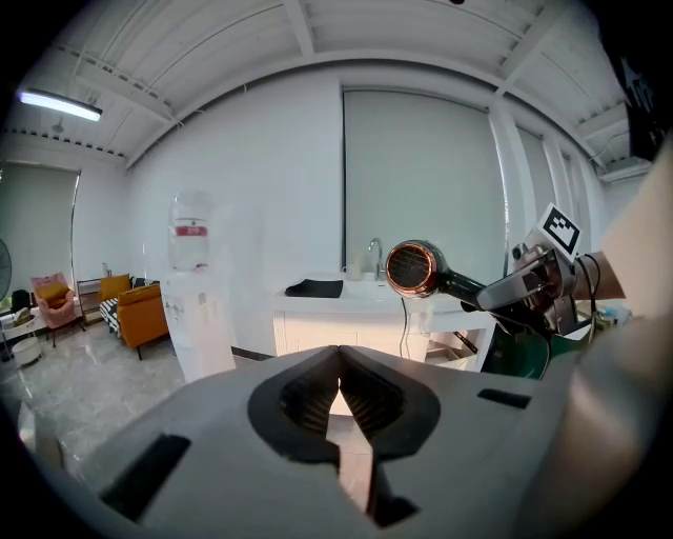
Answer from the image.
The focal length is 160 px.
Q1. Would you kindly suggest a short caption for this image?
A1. A gripper's-eye view of a hair dryer held up in a bright white room.

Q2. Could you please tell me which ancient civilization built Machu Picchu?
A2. Machu Picchu was built by the Inca civilization.

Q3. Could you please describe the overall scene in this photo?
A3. This is a wide, fisheye view of a bright room with white walls, a white beamed ceiling and a shiny grey floor. A gripper fills the foreground, and beyond it another gripping device holds a hair dryer near a white counter with a faucet. On the left there are a water dispenser and a seating area with orange and pink furniture.

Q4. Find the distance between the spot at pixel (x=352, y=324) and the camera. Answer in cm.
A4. 57.6cm

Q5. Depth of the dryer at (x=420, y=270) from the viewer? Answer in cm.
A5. 15.8cm

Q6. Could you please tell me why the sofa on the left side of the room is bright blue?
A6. The sofa on the left is actually orange rather than blue.

